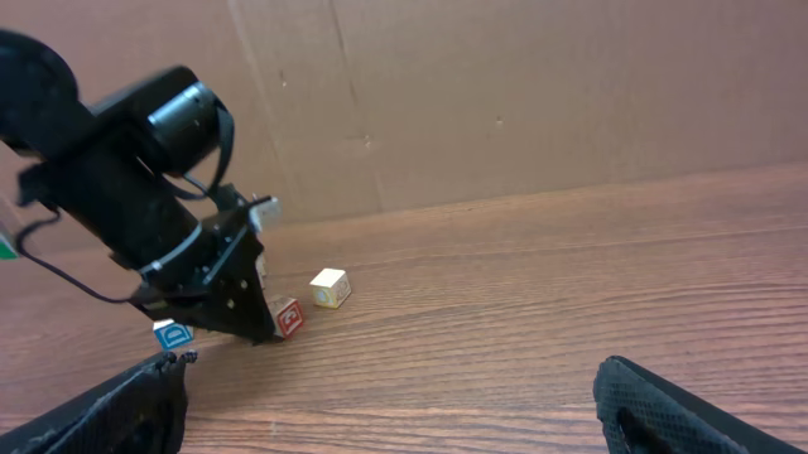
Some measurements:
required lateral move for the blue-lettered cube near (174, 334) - Left.
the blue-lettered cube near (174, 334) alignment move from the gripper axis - Left by 242 millimeters and down by 215 millimeters.
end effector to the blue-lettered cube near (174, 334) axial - 272 millimeters.
